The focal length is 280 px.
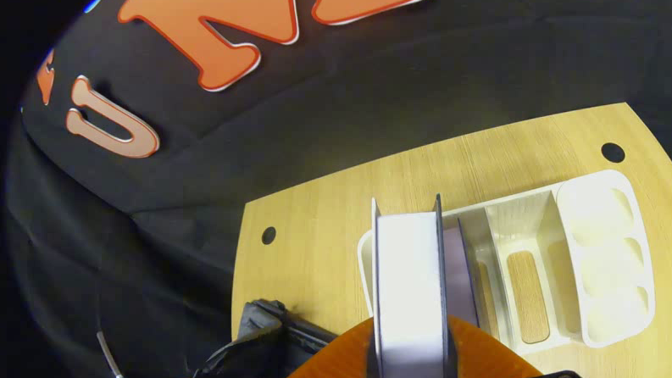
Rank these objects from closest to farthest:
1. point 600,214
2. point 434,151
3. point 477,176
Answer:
point 600,214 < point 477,176 < point 434,151

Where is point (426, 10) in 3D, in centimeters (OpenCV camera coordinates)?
(9.9, -27.3, 27.4)

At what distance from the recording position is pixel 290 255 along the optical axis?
0.650m

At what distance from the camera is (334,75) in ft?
1.318

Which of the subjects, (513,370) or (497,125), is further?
(497,125)

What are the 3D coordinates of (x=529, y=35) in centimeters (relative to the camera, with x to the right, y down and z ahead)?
(26.5, -27.6, 26.9)

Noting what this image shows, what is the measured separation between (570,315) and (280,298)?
59.1 cm

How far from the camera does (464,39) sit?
309mm

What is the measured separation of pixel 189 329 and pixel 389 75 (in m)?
1.222

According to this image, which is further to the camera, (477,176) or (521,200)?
(477,176)

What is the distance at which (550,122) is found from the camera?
435 mm

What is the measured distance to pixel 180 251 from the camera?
0.955 meters

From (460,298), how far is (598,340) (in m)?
0.212

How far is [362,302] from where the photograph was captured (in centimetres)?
48.4

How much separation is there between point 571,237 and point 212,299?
1.266m

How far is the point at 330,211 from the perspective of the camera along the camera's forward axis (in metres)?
0.645

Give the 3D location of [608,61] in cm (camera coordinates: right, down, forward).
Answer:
(45.9, -28.9, 24.7)

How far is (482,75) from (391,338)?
45.4 cm

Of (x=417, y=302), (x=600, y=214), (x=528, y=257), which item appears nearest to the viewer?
(x=417, y=302)

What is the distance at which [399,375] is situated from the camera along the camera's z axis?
9.1 cm

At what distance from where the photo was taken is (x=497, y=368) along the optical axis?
2.53 inches

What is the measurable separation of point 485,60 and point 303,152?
42.5 centimetres

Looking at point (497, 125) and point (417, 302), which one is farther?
point (497, 125)
